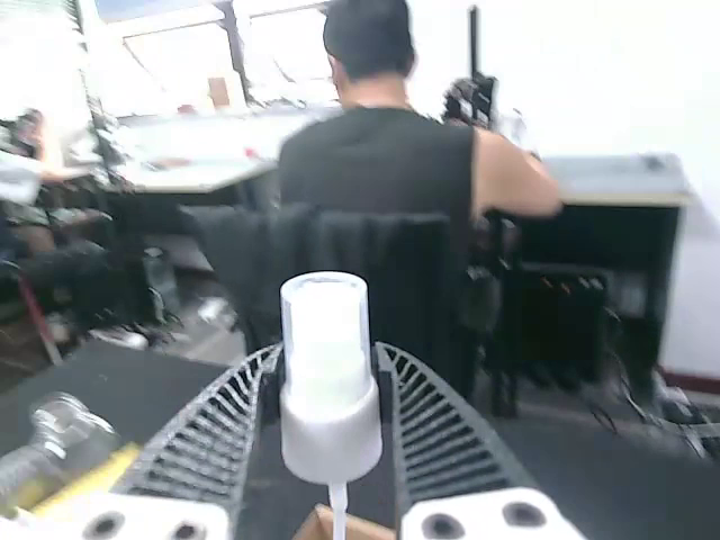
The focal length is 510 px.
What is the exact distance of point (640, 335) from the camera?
4.744ft

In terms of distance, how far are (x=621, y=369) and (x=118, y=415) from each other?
1.311 meters

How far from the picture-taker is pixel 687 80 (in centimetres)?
137.8

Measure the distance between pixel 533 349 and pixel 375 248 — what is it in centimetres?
98.5

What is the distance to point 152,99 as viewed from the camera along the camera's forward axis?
8.580 feet

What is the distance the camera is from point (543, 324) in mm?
1466

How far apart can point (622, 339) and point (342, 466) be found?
4.891ft

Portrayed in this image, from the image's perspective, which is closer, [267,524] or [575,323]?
[267,524]

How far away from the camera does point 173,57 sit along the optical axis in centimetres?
248.3

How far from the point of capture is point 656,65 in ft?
4.618

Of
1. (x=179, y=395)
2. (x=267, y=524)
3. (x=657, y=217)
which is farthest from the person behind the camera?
(x=657, y=217)

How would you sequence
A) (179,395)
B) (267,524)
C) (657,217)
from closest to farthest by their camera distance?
(267,524)
(179,395)
(657,217)

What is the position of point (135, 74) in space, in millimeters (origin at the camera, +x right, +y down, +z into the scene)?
(-1190, -996, 2594)

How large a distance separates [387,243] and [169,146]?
229.8 cm

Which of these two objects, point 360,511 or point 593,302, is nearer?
point 360,511

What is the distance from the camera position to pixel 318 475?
0.122m

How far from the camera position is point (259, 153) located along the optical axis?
2.450 metres

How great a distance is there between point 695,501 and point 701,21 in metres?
1.354

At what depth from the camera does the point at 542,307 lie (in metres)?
1.458

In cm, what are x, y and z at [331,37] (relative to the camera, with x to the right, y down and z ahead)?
(-6.1, -37.6, 82.3)

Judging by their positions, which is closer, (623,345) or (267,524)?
(267,524)

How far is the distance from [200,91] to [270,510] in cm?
242.2

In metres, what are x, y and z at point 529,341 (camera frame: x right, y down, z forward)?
(0.470, 0.209, 1.494)
